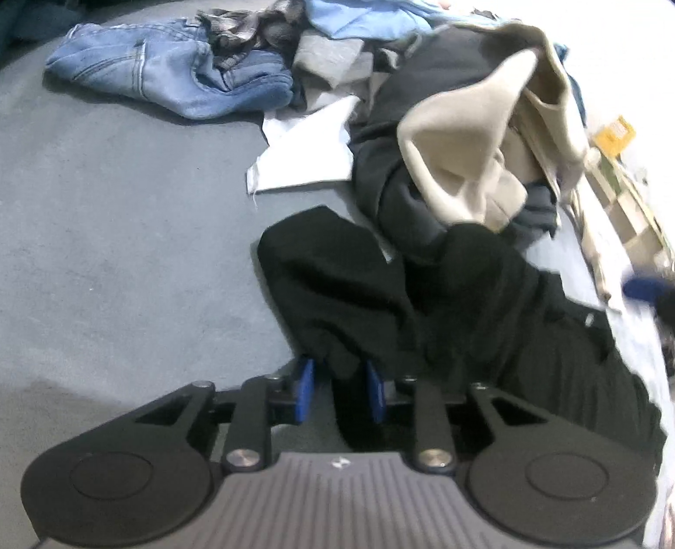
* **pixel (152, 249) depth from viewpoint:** 14.7 cm
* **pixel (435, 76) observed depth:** 21.1 cm
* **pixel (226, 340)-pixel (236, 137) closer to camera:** pixel (226, 340)
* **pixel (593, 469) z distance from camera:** 4.2 cm
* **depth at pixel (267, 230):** 16.3 cm
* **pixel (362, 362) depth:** 13.7 cm
